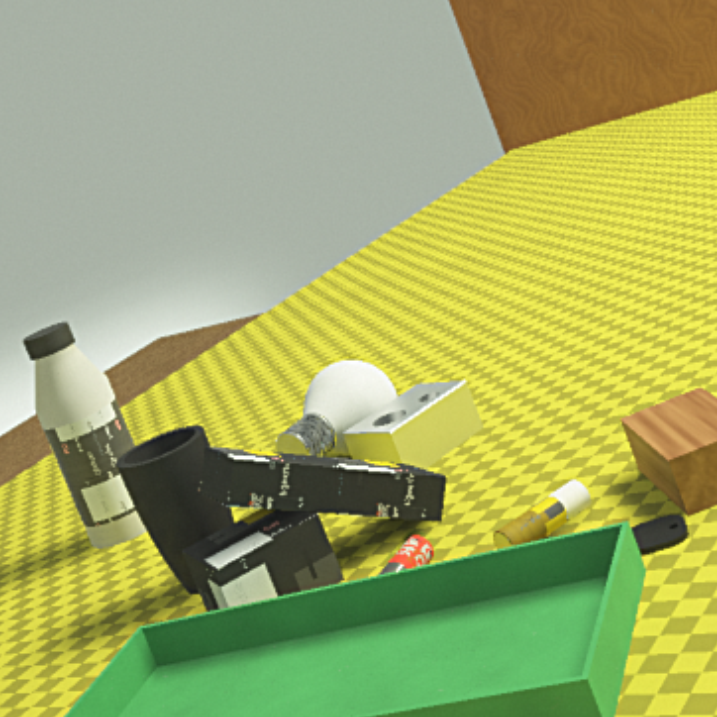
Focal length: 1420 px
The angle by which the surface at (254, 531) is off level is 0 degrees.
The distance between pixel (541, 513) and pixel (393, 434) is 0.157 m.
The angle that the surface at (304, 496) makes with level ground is 90 degrees.
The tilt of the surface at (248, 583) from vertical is 0 degrees.
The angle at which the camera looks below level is 13 degrees.
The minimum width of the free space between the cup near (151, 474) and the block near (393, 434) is 0.089 m.
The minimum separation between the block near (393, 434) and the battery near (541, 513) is 0.141 m.
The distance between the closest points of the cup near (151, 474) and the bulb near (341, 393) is 0.069 m.
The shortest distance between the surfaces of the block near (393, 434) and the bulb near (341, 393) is 0.004 m.
